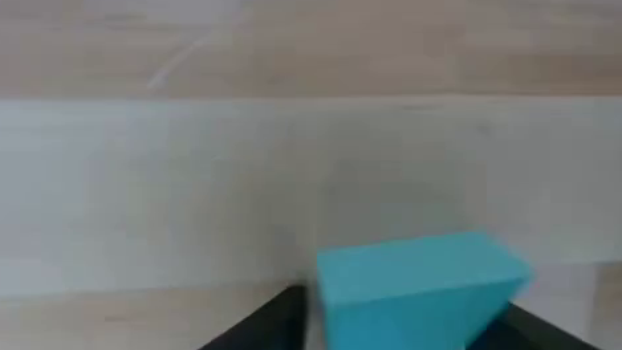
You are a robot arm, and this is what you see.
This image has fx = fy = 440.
My fingers need to get to the cyan block. Left or right, up or down, forward or back, by how much each? Give it in cm.

Right by 0.3 cm, up by 1.6 cm, back by 2.4 cm

